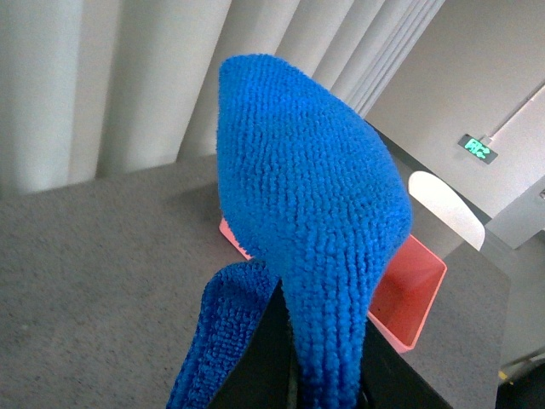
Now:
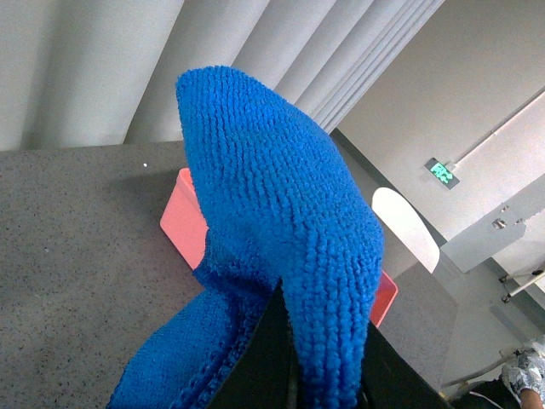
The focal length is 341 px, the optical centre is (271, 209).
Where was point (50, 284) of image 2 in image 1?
[142, 288]
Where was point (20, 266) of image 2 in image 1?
[117, 275]
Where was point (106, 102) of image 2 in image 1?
[161, 127]
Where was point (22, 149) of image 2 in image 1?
[98, 178]
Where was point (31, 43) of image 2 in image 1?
[104, 88]
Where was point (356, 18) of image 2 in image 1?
[374, 13]
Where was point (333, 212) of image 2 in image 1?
moved
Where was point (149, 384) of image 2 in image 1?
hidden
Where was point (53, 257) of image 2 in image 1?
[139, 266]
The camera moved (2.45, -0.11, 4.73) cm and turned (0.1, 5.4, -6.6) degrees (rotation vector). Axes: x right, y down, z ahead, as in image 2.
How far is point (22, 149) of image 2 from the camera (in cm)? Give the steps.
In image 1: (98, 178)
Lens distortion: small
Corrected for the turn = (98, 178) rotated by (-0.1, -5.4, 6.6) degrees = (61, 154)
Parallax in x = 61 − 22 = 39 px
Pixels from centre = 61 − 271 = -210 px
Depth = (focal length × move right − pixels from centre × move ahead) ÷ parallax = (341 × 2.45 − (-210) × 4.73) ÷ 39 = (835.45 − (-993.3)) ÷ 39 = 1828.75 ÷ 39 = 46.9 cm
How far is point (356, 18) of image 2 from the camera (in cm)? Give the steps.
In image 1: (374, 13)
Lens distortion: small
Corrected for the turn = (374, 13) rotated by (-0.1, -5.4, 6.6) degrees = (361, 30)
Parallax in y = 30 − 18 = 12 px
Pixels from centre = 30 − 209 = -179 px
Depth = (focal length × move down − pixels from centre × move ahead) ÷ parallax = (341 × (-0.11) − (-179) × 4.73) ÷ 12 = (-37.51 − (-846.67)) ÷ 12 = 809.16 ÷ 12 = 67.4 cm
